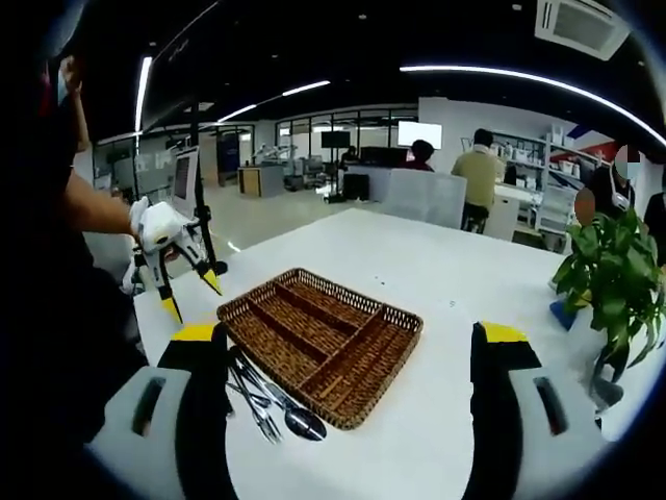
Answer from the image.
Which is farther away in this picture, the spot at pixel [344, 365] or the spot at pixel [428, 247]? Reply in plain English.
Farther: the spot at pixel [428, 247]

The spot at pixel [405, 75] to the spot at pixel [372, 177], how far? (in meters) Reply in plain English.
Close to 2.41 metres.

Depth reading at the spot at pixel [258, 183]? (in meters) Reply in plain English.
About 4.89 metres.

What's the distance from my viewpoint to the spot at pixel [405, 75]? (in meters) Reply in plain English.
The spot at pixel [405, 75] sits about 3.62 metres away.

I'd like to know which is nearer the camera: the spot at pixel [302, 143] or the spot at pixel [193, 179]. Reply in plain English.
Looks like the spot at pixel [193, 179].

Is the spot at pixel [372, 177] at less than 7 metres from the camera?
Yes

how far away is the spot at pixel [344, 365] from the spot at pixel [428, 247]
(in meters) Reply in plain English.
approx 0.59 metres

